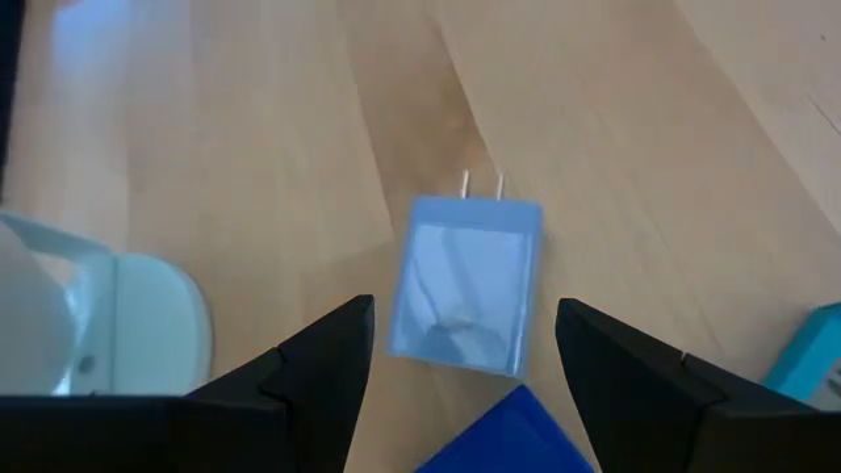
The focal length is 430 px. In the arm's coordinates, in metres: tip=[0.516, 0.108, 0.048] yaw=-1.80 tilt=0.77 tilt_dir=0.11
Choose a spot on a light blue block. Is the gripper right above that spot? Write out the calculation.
Light blue block: pixel (471, 251)
Going straight down, the gripper lands at: (480, 328)
Offset right in the picture ≈ -0.002 m
Offset up in the picture ≈ 0.024 m
Picture right, in the arm's axes = (cos(yaw), sin(yaw)) = (cos(-1.80), sin(-1.80)) = (-0.227, -0.974)
Picture up, in the arm's axes = (-sin(yaw), cos(yaw)) = (0.974, -0.227)
Move = offset right × picture right + offset up × picture up = -0.002 × (-0.227, -0.974) + 0.024 × (0.974, -0.227) = (0.024, -0.004) m
Target = tip + move = (0.516, 0.108) + (0.024, -0.004) = (0.540, 0.104) m
Length of the move = √(0.024² + (-0.004)²) = 0.024 m
Lined up (within 0.02 m)? 0.024 ≥ 0.02, so no
